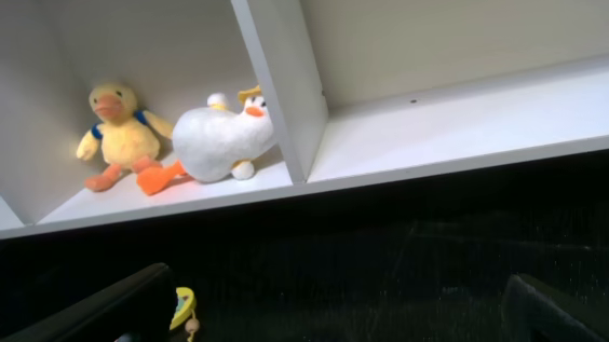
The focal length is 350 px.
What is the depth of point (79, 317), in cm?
6.8
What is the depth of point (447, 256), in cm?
32.2
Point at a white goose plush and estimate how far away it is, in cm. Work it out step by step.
Position in the image: (221, 139)
Endpoints: (197, 108), (209, 181)
Apparent size = √((209 - 197)² + (181 - 108)²) = 74 px
Actual size ≈ 7.6 cm
Distance = focal length · actual size / apparent size = 350 · 7.6 / 74 = 35.9 cm
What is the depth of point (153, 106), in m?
0.462
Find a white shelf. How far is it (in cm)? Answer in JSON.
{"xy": [487, 119], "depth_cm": 35.8}
